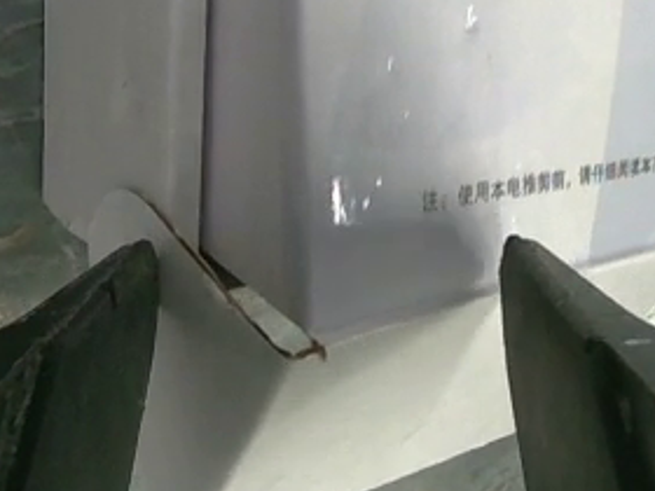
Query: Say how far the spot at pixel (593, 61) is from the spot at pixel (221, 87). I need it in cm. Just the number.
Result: 7.1
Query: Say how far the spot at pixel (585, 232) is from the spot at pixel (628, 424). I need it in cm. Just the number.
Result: 9.2
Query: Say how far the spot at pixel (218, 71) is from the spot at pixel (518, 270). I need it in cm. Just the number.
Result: 5.3
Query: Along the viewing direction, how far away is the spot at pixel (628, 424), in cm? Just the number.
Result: 8.4
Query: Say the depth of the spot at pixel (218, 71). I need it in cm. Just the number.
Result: 13.9
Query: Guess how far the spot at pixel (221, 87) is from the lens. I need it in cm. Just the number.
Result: 13.9
